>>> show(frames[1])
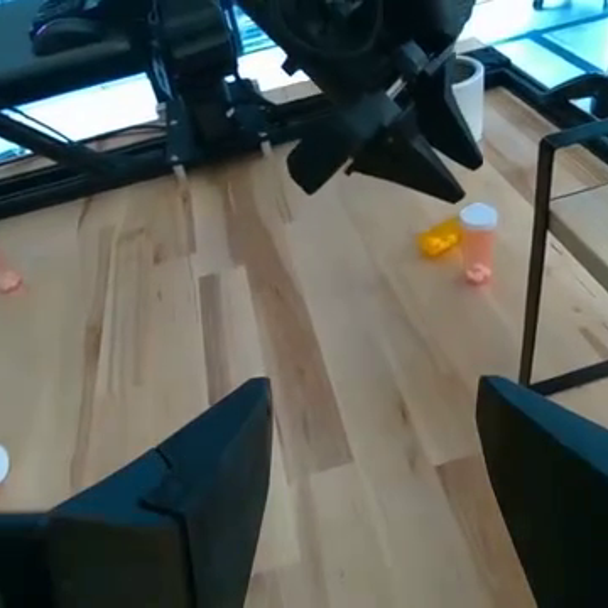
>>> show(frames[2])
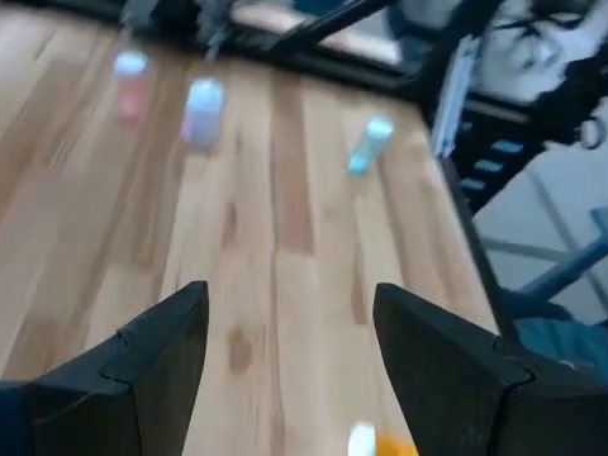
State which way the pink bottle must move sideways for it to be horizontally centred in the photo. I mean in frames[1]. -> left
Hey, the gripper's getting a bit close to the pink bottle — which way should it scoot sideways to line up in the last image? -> left
